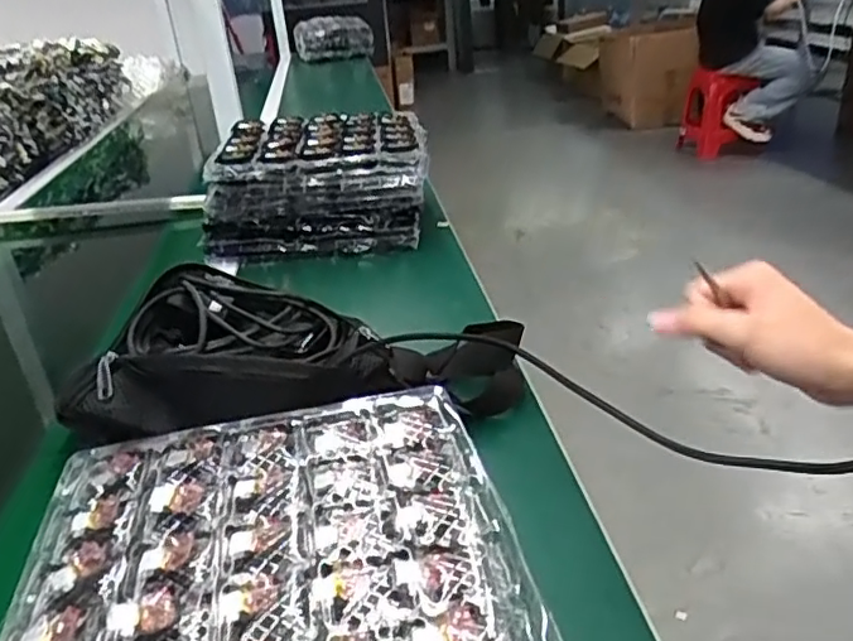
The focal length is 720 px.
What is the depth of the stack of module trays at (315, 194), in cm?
102.5
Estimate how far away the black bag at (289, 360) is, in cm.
60.2
